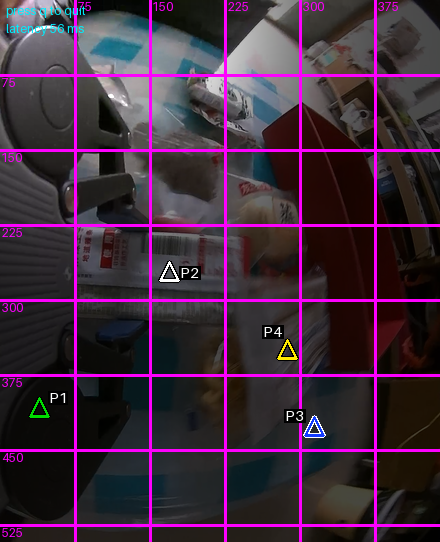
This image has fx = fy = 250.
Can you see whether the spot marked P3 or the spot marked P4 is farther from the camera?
the spot marked P3
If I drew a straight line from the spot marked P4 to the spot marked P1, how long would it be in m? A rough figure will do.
around 0.13 metres
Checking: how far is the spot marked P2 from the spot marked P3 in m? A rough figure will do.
around 0.25 metres
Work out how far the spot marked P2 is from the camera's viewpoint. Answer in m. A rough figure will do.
around 0.13 metres
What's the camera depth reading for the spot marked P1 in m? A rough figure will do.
around 0.04 metres
